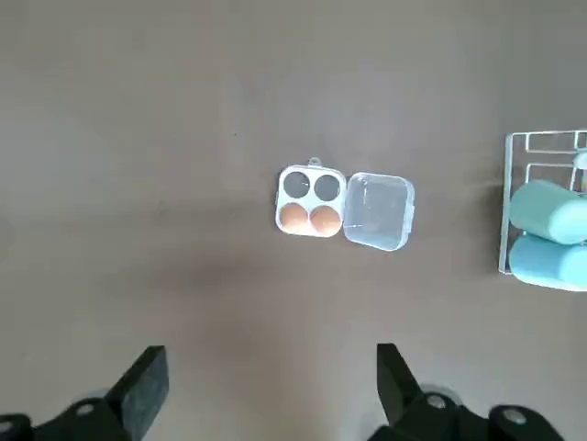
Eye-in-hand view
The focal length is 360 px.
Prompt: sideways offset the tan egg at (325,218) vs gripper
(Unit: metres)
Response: right: 0.052 m

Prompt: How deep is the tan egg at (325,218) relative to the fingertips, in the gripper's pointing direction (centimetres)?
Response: around 37.9 cm

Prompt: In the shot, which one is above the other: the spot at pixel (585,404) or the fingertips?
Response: the fingertips

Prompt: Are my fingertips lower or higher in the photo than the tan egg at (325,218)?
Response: lower

